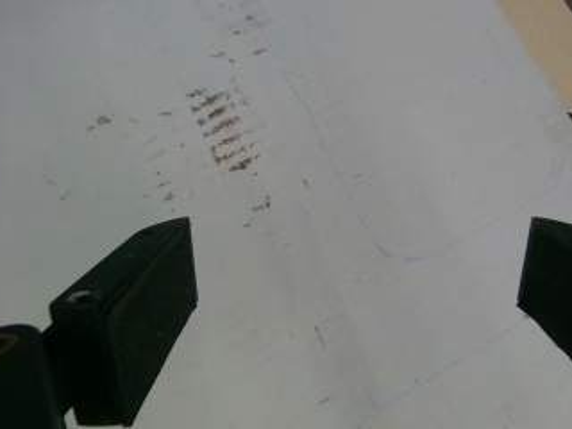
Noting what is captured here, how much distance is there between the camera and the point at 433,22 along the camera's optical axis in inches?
12.53

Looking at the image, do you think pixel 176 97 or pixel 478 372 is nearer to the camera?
pixel 478 372

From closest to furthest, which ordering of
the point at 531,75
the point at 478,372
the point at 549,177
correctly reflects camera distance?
1. the point at 478,372
2. the point at 549,177
3. the point at 531,75

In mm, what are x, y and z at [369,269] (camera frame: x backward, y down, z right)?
(-269, 38, 59)

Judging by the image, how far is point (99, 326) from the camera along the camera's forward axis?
6.4 centimetres

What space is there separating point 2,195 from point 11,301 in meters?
0.070

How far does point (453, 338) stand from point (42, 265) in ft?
0.911

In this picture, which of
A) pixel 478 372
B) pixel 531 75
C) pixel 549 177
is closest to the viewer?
pixel 478 372

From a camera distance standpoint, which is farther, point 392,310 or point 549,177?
point 549,177

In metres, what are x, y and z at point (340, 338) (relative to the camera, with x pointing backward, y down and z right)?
(-0.258, 0.083, 0.037)

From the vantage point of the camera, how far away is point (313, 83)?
0.301 meters

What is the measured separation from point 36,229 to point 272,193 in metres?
0.156

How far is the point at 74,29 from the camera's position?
1.000 feet

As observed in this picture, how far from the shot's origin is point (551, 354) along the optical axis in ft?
0.846

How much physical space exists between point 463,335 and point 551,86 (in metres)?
0.238

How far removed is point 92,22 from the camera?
1.007ft

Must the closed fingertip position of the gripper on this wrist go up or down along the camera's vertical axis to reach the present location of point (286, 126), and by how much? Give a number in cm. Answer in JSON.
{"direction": "up", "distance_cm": 7.3}

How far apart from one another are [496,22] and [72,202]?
0.366 metres

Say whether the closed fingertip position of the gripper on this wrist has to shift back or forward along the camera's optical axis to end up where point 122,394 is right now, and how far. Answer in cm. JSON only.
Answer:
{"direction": "back", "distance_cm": 4.3}

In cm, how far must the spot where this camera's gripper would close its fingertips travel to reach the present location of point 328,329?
16.4

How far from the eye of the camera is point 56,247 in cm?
26.8

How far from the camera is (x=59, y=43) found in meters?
0.302

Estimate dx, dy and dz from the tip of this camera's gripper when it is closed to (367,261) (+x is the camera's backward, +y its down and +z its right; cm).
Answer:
(-15.9, 2.7, 3.8)

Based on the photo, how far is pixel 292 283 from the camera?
0.871 feet

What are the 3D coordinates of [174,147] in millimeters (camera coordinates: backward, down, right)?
(-285, -48, -79)

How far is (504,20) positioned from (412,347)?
0.949ft

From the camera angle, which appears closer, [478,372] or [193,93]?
[478,372]
